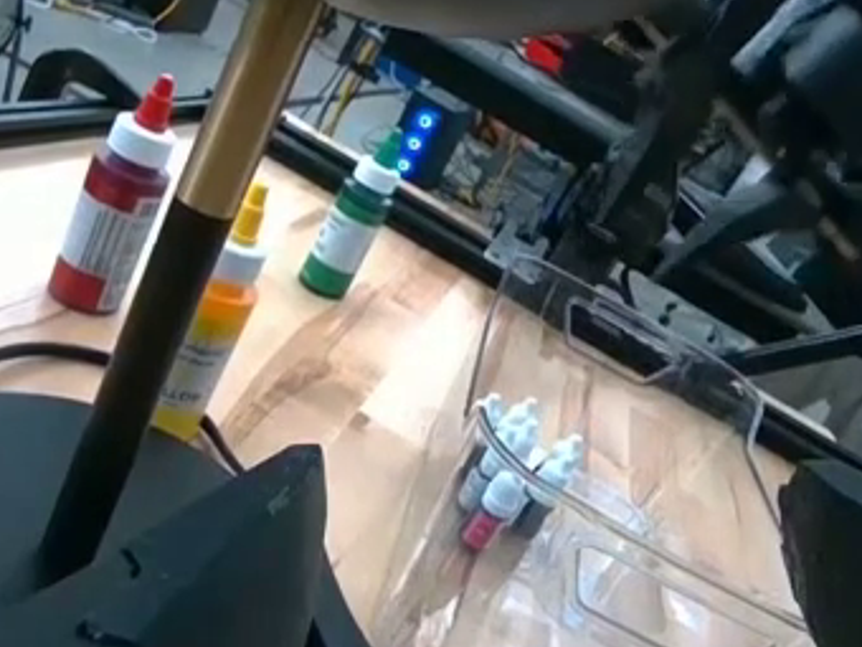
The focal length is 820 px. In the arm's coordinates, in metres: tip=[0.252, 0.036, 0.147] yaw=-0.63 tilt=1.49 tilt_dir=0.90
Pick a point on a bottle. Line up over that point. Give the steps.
Bottle: pixel (122, 186)
Spot straight below the gripper: below the picture
Offset right in the picture ≈ -0.148 m
Offset up in the picture ≈ 0.294 m
Picture right, in the arm's axes = (cos(yaw), sin(yaw)) = (cos(-0.63), sin(-0.63)) = (0.808, -0.589)
Picture up, in the arm's axes = (-sin(yaw), cos(yaw)) = (0.589, 0.808)
Move = offset right · picture right + offset up · picture up = -0.148 · (0.808, -0.589) + 0.294 · (0.589, 0.808) = (0.054, 0.325) m
Goal = tip + move = (0.252, 0.036) + (0.054, 0.325) = (0.306, 0.361) m
Length of the move = √(0.054² + 0.325²) = 0.329 m
Lined up already (within 0.02 m)? 0.329 ≥ 0.02, so no
